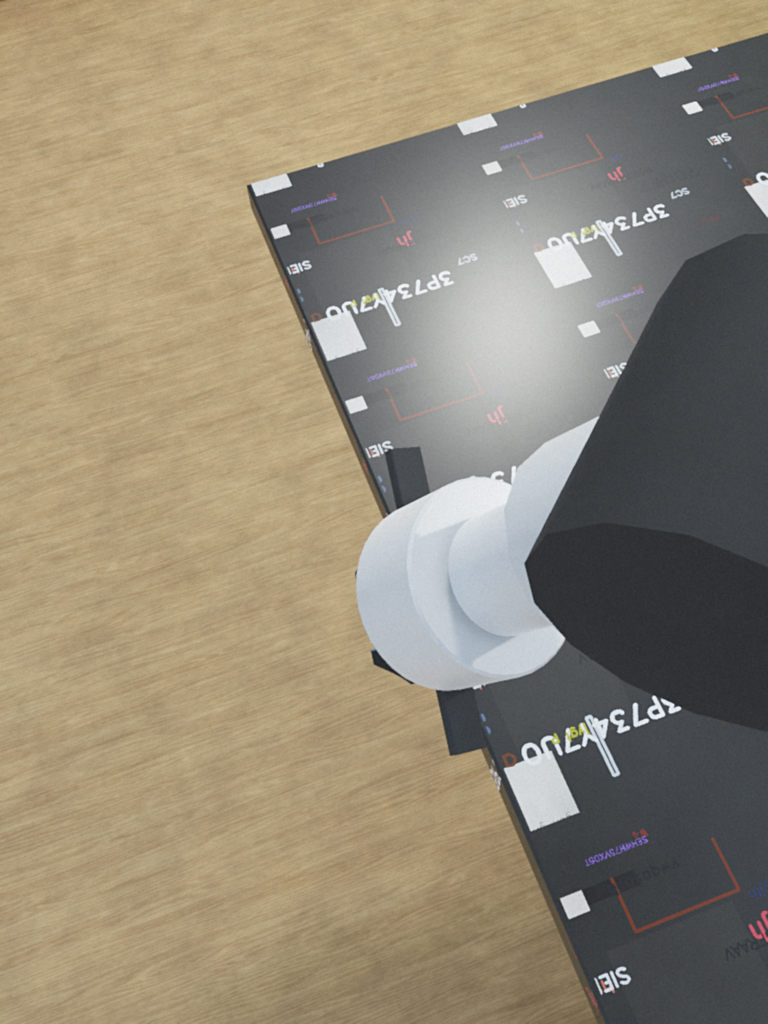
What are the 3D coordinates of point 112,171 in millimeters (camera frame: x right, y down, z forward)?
(-495, -621, 1978)

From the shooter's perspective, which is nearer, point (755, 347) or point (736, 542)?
point (736, 542)

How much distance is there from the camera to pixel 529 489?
34.3 cm

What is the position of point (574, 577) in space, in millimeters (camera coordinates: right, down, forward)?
(51, 18, 291)

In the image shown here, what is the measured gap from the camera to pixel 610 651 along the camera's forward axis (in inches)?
12.49

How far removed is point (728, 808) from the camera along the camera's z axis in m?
0.583

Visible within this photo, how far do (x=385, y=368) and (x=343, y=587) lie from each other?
2.686 ft

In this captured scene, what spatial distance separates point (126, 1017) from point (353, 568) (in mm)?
636

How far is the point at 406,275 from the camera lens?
0.784 meters

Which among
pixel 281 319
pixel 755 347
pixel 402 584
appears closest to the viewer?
pixel 755 347

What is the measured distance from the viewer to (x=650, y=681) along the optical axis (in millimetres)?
321

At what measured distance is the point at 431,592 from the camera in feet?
1.299

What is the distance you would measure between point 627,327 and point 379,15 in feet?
5.472

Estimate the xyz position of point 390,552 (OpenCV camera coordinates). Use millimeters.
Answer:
(2, 15, 409)

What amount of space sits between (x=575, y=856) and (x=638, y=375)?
0.355 metres

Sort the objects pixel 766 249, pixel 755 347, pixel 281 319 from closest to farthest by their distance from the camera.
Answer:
pixel 755 347
pixel 766 249
pixel 281 319

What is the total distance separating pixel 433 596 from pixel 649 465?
14.4 centimetres

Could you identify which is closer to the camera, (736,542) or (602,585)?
(736,542)

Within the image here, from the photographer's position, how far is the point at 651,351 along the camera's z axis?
0.301 m

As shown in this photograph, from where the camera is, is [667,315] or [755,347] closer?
[755,347]

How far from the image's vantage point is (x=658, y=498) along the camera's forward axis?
0.849 feet

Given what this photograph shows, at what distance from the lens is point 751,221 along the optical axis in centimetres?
79.4

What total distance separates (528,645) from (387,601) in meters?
0.056
